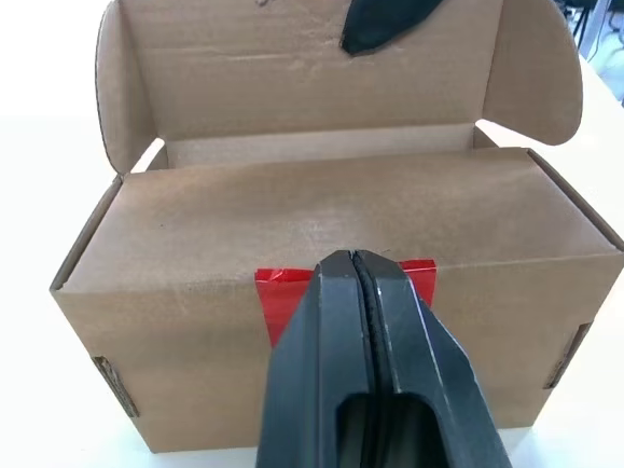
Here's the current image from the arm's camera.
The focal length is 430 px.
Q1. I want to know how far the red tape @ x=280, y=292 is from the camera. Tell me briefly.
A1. 12.1 cm.

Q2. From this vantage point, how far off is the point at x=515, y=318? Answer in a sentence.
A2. The depth is 13.1 cm.

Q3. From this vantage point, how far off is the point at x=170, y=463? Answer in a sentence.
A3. I'd say 15.9 cm.

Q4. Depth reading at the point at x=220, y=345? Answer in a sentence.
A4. The depth is 13.7 cm.

